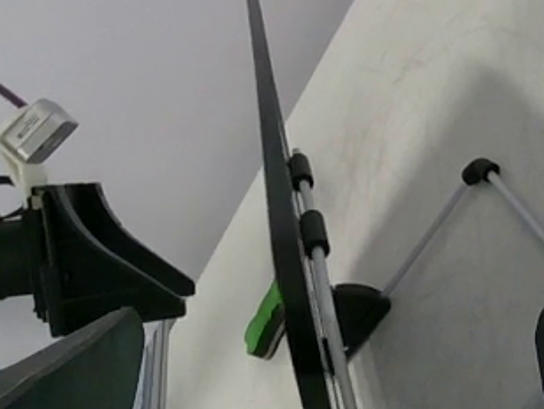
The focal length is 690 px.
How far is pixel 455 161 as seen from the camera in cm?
40.9

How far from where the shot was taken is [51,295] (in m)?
0.460

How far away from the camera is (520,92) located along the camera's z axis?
37.6 centimetres

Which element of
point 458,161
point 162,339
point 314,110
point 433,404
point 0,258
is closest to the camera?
point 433,404

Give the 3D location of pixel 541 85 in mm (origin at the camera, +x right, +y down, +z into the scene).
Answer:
(144, -63, 358)

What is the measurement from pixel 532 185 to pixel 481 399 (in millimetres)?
108

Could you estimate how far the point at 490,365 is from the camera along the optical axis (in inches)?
11.63

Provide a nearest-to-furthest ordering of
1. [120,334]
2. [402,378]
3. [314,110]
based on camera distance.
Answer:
[120,334]
[402,378]
[314,110]

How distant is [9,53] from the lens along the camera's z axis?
825mm

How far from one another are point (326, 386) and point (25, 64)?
2.564 ft

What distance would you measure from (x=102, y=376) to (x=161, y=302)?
35.1 cm

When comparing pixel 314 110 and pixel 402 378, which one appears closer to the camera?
pixel 402 378

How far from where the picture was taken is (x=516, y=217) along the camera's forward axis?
1.074 ft

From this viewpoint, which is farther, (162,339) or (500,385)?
(162,339)

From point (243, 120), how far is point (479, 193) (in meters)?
0.541

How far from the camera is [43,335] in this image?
3.241ft

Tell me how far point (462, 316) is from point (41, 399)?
10.40 inches

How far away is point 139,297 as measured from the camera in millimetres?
471

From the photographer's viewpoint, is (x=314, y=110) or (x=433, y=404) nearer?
(x=433, y=404)

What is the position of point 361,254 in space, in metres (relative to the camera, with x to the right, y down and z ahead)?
(0.063, 0.035, 0.474)

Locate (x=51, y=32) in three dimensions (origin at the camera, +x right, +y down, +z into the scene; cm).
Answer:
(-24.7, -19.3, 82.1)

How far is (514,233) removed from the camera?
32.2 cm

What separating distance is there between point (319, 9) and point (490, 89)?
0.466 m
